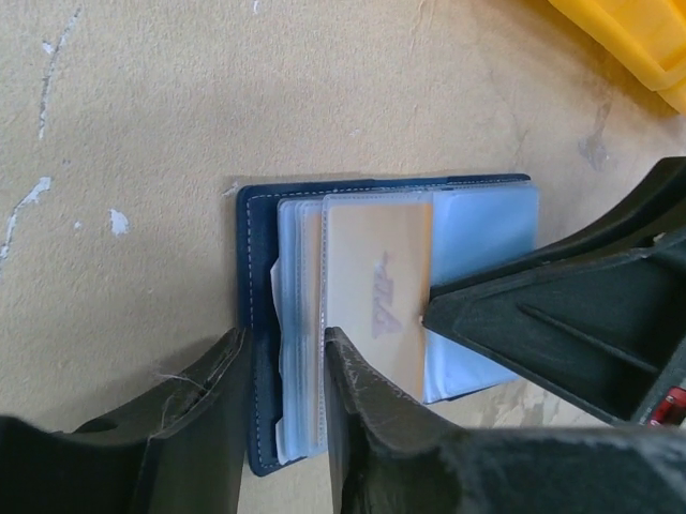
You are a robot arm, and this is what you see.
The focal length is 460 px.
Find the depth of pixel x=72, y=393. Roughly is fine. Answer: Somewhere near 13 cm.
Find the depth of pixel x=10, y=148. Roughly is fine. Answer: Somewhere near 11 cm.
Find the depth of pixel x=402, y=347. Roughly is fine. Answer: Somewhere near 19 cm.
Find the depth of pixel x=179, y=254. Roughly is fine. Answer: Somewhere near 14 cm.
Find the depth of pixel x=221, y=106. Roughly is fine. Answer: Somewhere near 14 cm.
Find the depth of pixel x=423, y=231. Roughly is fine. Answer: Somewhere near 19 cm.
